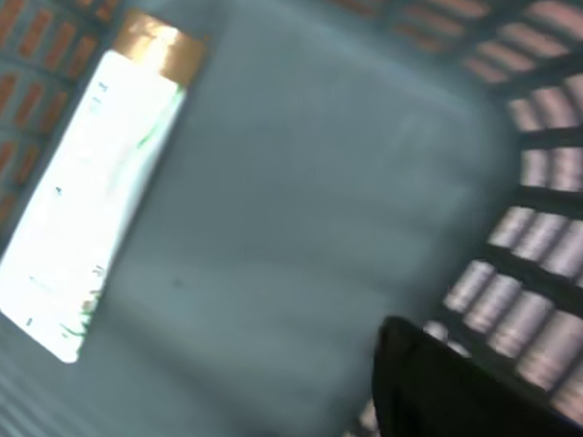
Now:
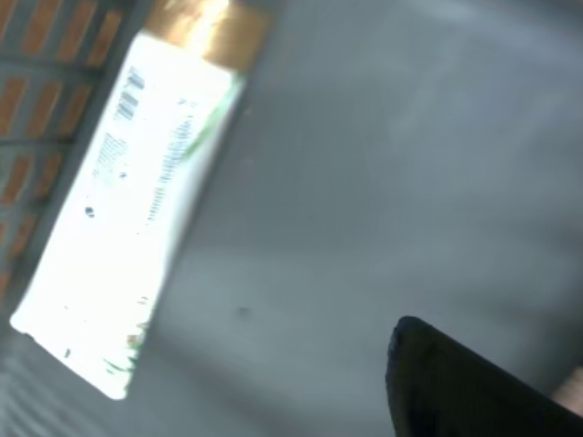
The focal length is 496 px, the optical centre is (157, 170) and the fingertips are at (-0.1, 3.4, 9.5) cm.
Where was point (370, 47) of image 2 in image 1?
[282, 73]
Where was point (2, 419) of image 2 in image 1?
out of view
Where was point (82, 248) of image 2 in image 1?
[49, 222]
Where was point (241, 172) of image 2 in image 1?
[183, 165]
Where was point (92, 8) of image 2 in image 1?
[72, 31]
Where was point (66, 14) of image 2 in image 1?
[52, 31]
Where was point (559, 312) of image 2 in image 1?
[411, 281]
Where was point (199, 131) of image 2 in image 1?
[151, 127]
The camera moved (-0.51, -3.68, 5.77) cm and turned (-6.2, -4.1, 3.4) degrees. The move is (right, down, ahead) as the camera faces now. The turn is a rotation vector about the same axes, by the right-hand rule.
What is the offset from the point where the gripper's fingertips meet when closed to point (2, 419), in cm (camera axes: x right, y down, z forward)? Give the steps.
In image 1: out of view, so can't triangulate
Depth by eye ~ 30.4 cm
Right of the camera ~ -9.6 cm
Down from the camera ~ 15.4 cm
Offset = (right, down, depth) - fingertips = (-9.6, 15.4, 30.4) - (-0.1, 3.4, 9.5) = (-9.5, 12.0, 20.9) cm
Between the fingers? no
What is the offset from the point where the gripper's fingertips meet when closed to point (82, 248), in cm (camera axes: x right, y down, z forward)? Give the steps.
In image 1: (49, 222)
Lens distortion: small
With the camera's turn undone = (49, 222) rotated by (6.2, 4.1, -3.4) degrees = (88, 173)
Disparity in y = 173 - 248 = -75 px
Pixels from centre = 173 - 170 = 3 px
Depth = (focal length * move down - pixels from centre * move ahead) / disparity = (496 * (-3.68) - 3 * 5.77) / (-75) = (-1825.28 - 17.31) / (-75) = -1842.59 / (-75) = 24.6 cm
Right of the camera = (x - centre x) * depth / focal length = (82 - 157) * 24.6 / 496 = -3.7 cm
Down from the camera = (y - centre y) * depth / focal length = (248 - 170) * 24.6 / 496 = 3.9 cm
Offset = (right, down, depth) - fingertips = (-3.7, 3.9, 24.6) - (-0.1, 3.4, 9.5) = (-3.6, 0.5, 15.1) cm
Between the fingers? no
